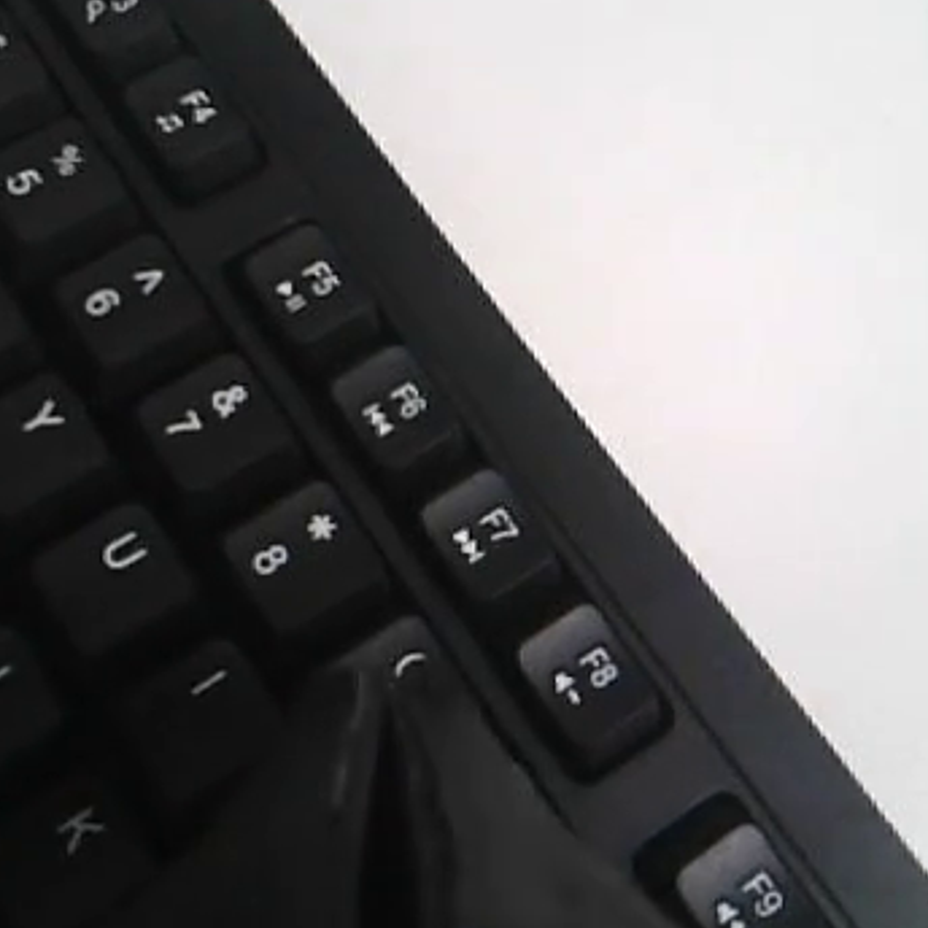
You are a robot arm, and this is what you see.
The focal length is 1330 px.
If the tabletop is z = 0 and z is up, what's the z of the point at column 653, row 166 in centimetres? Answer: 0.0 centimetres
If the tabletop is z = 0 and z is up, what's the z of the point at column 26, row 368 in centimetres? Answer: 2.4 centimetres
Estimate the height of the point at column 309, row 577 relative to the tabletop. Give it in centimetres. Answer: 2.6 centimetres
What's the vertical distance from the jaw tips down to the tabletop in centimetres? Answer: 5.0 centimetres
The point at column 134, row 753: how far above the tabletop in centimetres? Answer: 2.6 centimetres
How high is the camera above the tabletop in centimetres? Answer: 17.4 centimetres
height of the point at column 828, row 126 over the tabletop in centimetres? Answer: 0.0 centimetres
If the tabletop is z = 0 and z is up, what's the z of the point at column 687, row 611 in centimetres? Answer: 2.3 centimetres
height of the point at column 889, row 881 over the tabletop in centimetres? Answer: 2.3 centimetres
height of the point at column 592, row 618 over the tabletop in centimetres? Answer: 2.6 centimetres
